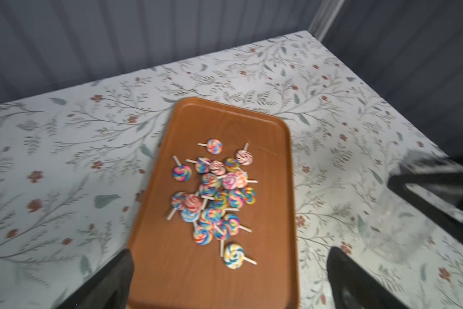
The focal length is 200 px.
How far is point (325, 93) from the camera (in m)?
0.47
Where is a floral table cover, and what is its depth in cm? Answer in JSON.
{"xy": [51, 157], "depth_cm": 28.3}
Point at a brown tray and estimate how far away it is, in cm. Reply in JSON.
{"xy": [185, 285], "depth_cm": 23.6}
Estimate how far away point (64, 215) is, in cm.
25.1
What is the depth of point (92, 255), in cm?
23.6
